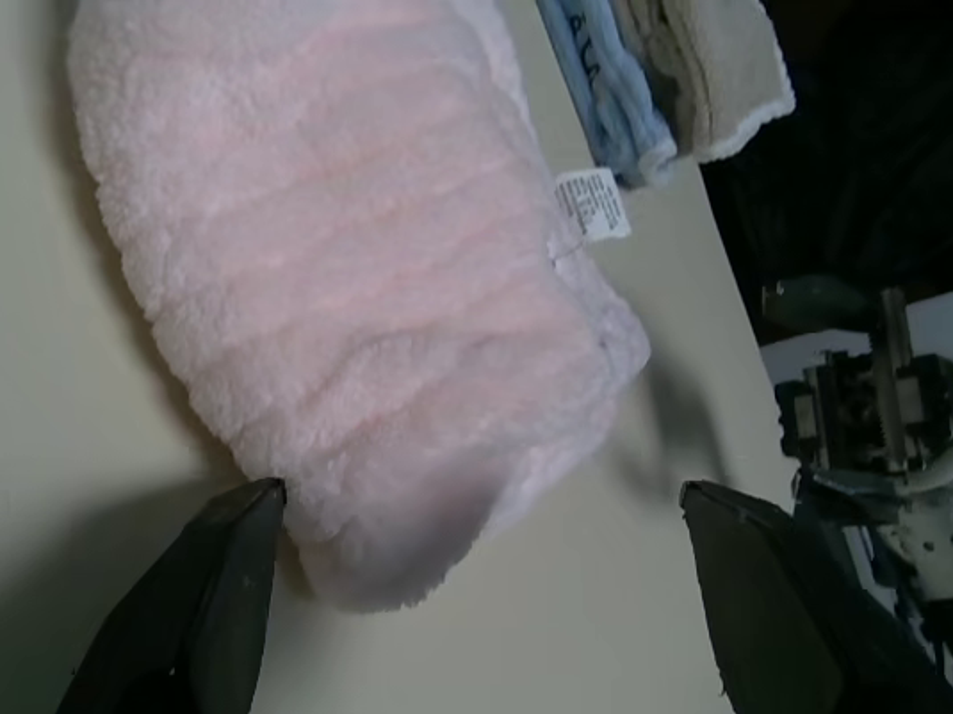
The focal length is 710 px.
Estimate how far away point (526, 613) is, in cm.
21.4
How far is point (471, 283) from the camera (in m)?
0.16
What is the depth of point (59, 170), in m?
0.12
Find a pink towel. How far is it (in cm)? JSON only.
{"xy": [383, 316], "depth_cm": 14.7}
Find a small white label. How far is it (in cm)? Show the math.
Location: (588, 196)
Opposite edges: (581, 172), (601, 238)
Apparent size = √((601 - 581)² + (238 - 172)²) = 69 px
True size ≈ 2.4 cm
Depth = focal length · true size / apparent size = 710 · 2.4 / 69 = 24.7 cm
